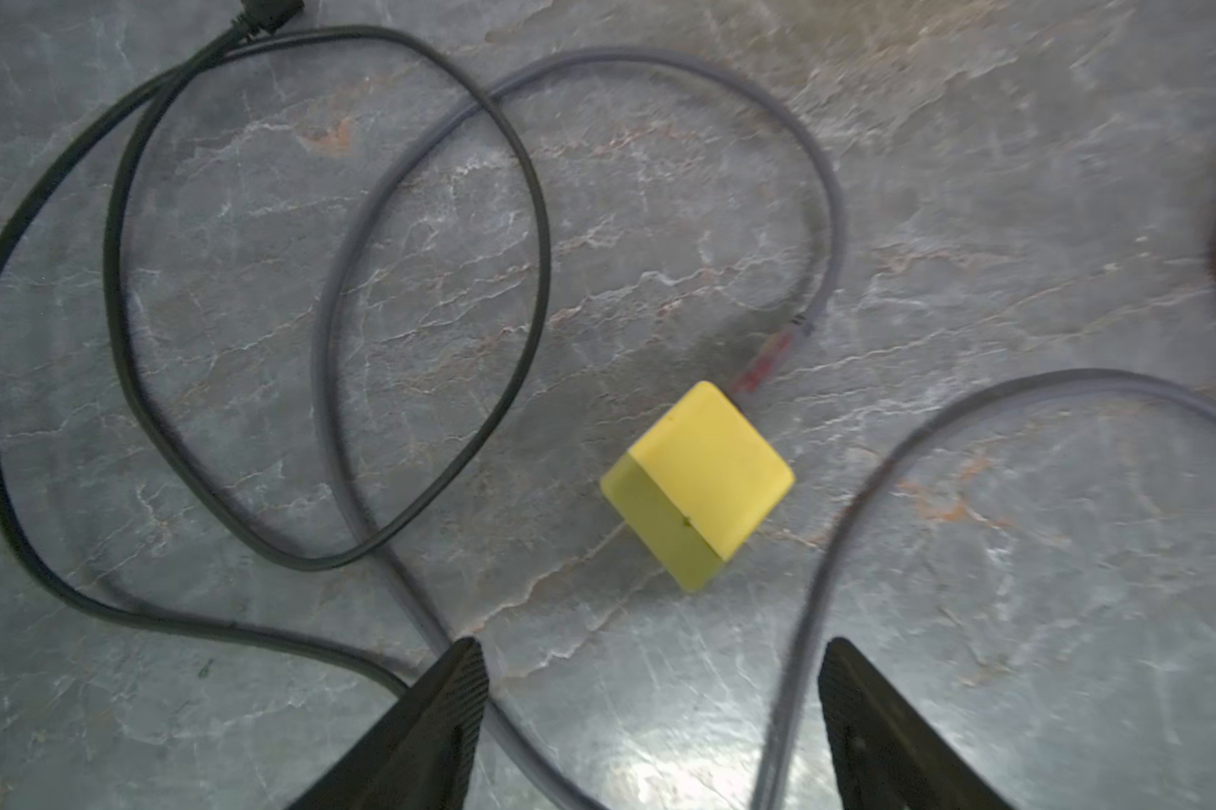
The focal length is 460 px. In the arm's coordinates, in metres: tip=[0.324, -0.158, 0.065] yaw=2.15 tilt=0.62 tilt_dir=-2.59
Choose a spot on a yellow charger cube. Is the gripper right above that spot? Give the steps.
Yellow charger cube: pixel (697, 488)
Where the gripper would land: (645, 595)
Error right in the image ≈ 0.014 m
Error up in the image ≈ 0.033 m
Image right, in the arm's axes = (cos(yaw), sin(yaw)) = (cos(2.15), sin(2.15)) = (-0.547, 0.837)
Image up, in the arm's axes = (-sin(yaw), cos(yaw)) = (-0.837, -0.547)
Move = error right × image right + error up × image up = 0.014 × (-0.547, 0.837) + 0.033 × (-0.837, -0.547) = (-0.035, -0.006) m
Target = tip + move = (0.324, -0.158) + (-0.035, -0.006) = (0.289, -0.164) m
Length of the move = √((-0.035)² + (-0.006)²) = 0.036 m
Lined up (within 0.02 m)? 0.036 ≥ 0.02, so no
